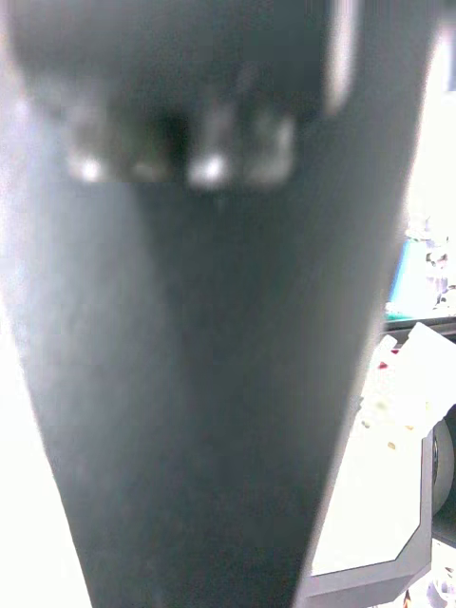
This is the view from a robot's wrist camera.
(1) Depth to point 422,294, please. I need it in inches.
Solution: Estimated at 90.0 inches.
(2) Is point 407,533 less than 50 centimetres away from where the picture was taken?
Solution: Yep.
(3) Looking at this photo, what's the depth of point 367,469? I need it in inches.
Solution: Its depth is about 9.0 inches.
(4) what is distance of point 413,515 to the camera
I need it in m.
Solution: About 0.234 metres from the camera.
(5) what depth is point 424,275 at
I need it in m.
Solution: The camera is 2.331 metres from point 424,275.
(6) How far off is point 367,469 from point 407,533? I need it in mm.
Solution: They're about 48 millimetres apart.
